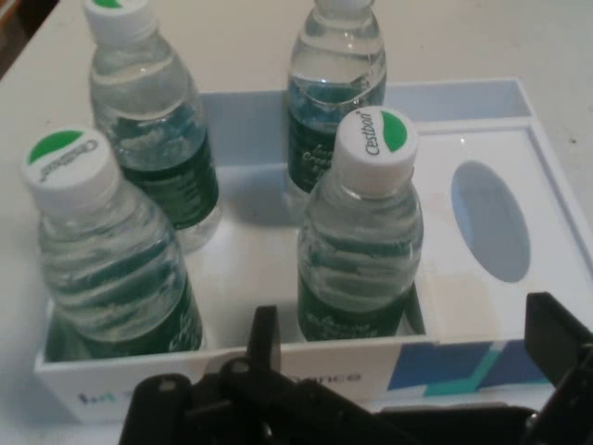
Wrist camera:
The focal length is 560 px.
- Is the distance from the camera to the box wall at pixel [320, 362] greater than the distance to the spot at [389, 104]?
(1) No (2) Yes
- 1
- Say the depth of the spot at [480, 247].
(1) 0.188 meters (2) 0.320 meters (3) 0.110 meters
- 2
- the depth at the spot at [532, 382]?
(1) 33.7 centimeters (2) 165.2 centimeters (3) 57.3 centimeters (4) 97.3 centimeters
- 1
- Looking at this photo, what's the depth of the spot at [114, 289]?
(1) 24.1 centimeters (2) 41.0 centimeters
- 1
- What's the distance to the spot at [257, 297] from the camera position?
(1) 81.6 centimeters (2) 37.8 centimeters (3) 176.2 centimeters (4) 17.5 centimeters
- 2
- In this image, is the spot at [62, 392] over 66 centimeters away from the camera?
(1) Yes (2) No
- 2
